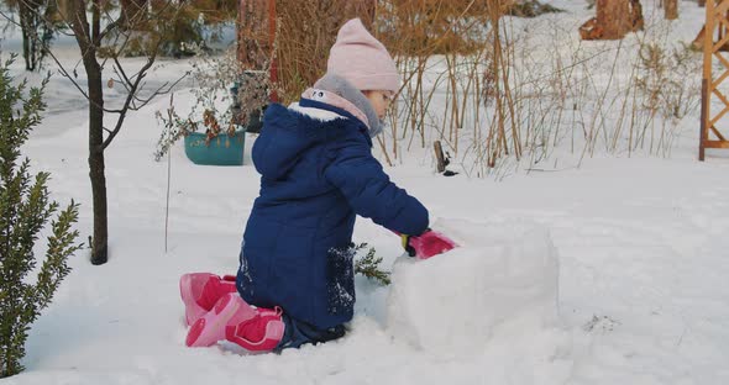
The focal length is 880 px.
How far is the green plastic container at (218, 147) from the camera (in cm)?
553.1
